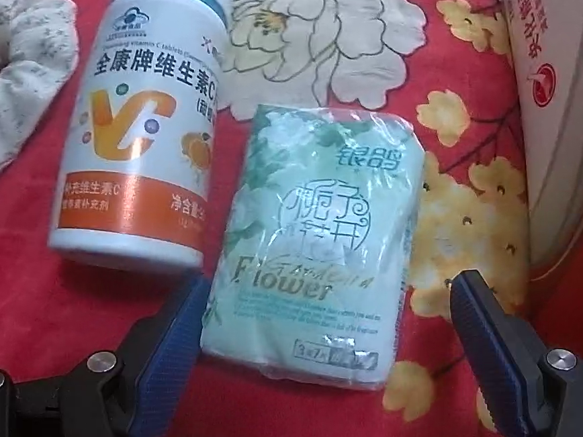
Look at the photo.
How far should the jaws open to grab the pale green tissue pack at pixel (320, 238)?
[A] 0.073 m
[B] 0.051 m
B
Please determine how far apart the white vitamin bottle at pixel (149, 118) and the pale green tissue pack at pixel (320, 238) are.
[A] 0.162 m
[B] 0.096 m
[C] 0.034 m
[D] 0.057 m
D
